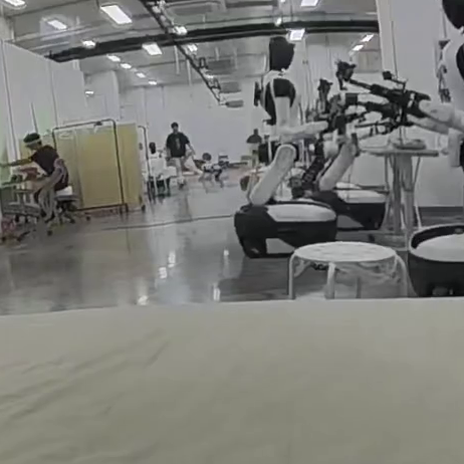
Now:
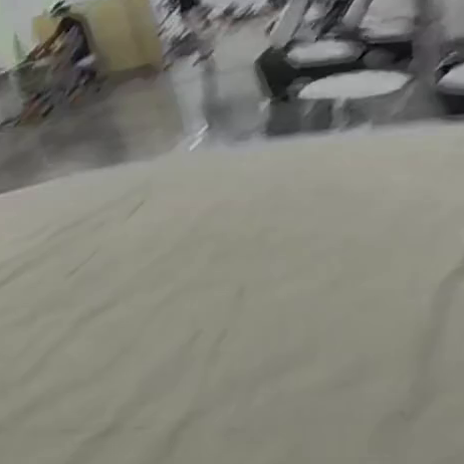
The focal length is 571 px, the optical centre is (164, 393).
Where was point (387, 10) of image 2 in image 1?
[365, 175]
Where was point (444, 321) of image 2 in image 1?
out of view
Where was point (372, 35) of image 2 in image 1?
[348, 199]
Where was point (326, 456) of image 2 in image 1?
out of view
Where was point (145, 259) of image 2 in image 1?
[180, 407]
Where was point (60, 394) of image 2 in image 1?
out of view
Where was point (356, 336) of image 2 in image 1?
out of view
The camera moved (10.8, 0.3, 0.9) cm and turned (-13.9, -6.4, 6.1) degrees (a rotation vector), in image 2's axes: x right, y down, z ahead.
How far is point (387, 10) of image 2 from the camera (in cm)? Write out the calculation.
Match in image 1: (365, 175)
Lens distortion: too large to triangulate
Depth ≈ 407.6 cm
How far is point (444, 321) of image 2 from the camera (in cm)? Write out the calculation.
Match in image 1: out of view, so can't triangulate
Depth ≈ 39.7 cm
